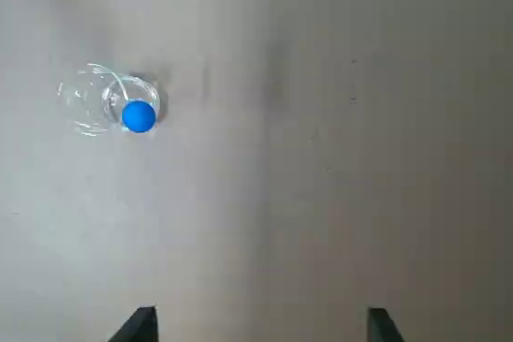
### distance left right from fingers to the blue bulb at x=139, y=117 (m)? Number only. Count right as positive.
-0.176

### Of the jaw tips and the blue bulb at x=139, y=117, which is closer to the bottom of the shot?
the jaw tips

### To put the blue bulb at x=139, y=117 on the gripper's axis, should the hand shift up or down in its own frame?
up

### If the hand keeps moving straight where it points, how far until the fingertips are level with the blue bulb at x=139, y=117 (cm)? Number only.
30.6

